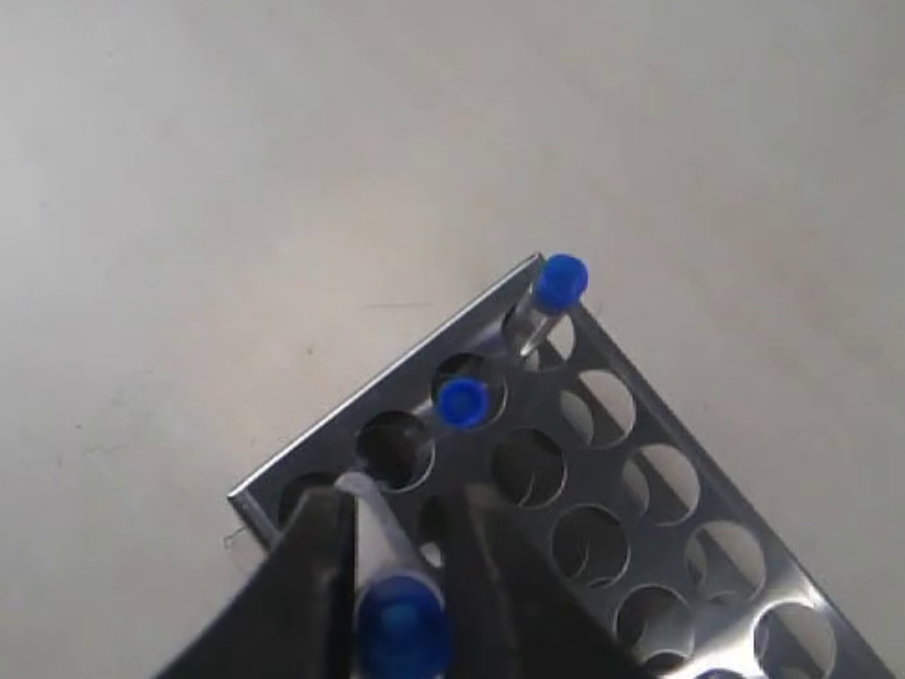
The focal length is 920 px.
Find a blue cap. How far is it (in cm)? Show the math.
Pixel: (562, 282)
Edge pixels: (539, 274), (581, 295)
Size in pixels = √((581 - 539)² + (295 - 274)²) = 47 px
Physical size ≈ 1.1 cm
Depth = focal length · physical size / size in pixels = 920 · 1.1 / 47 = 21.5 cm
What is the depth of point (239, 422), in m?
0.32
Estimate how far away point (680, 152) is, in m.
0.36
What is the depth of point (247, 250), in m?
0.33
